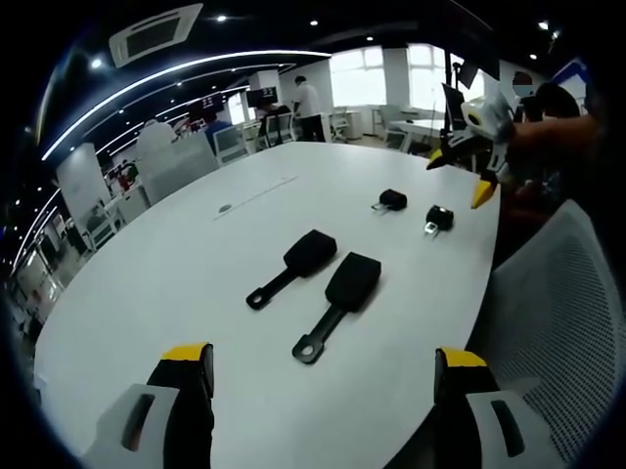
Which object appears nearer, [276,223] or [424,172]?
[276,223]

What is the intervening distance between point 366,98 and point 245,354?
16.439 feet

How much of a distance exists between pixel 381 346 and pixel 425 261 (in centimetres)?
15.3

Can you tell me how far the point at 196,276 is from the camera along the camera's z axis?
0.317 meters

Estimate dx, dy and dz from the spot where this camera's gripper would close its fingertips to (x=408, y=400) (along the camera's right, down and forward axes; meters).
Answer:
(0.081, 0.090, 0.035)

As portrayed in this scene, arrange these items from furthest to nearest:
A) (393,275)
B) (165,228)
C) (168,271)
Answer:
(165,228), (168,271), (393,275)

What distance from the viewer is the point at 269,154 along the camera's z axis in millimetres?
892

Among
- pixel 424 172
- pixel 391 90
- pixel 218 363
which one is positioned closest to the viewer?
pixel 218 363

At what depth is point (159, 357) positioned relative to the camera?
0.650 ft

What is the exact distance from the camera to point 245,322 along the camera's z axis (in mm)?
243

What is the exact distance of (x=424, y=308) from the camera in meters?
0.230

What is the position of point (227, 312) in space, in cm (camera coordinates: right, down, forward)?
(-13.2, 8.8, 25.7)

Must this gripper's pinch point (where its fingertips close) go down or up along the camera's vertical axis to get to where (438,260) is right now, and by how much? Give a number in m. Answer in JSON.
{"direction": "up", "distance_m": 0.041}

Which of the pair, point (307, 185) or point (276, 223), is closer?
point (276, 223)

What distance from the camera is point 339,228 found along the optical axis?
372 millimetres

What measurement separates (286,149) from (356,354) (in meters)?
0.994

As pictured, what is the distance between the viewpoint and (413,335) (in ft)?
0.674

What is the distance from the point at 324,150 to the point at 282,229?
1.913 feet

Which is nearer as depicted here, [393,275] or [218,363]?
[218,363]

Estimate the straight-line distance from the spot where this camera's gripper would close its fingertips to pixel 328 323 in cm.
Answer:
11.5

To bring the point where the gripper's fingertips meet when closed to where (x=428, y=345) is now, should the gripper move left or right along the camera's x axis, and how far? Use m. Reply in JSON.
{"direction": "right", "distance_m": 0.115}

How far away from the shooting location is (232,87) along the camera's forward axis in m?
4.050

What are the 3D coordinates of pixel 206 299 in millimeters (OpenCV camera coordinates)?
(-178, 78, 277)

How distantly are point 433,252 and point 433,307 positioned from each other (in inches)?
4.14

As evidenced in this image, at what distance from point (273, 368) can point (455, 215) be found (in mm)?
428

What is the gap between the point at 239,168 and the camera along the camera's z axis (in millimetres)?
784

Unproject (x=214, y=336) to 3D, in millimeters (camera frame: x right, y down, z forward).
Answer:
(-142, 115, 228)
